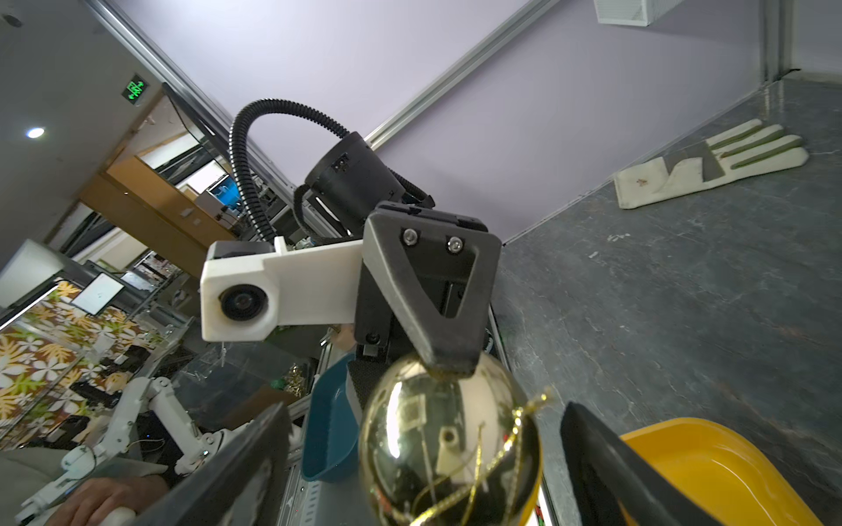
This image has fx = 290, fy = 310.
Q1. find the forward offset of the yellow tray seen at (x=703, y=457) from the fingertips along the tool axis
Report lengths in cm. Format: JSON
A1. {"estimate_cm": 14}

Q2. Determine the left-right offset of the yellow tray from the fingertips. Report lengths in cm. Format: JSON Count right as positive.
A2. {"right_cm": 31}

